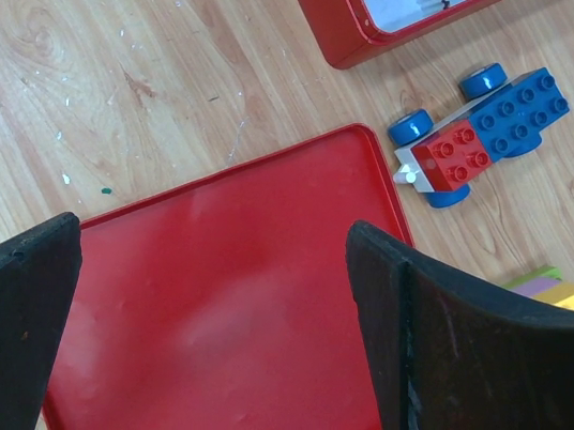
- For this frame, decide whether the end effector is aligned with the red box near (x=353, y=40) to within 4 centimeters. Return a boolean.
- False
- By how much, and which way, is the red lid off to the side of the gripper?
- 0.6 centimeters left.
- Along the gripper's axis, how far is the red lid ahead of the jaws?
- ~2.0 centimeters.
- Along the direction of approach, how far does the red box near (x=353, y=40) lie ahead of the tips?
- ~14.7 centimeters.
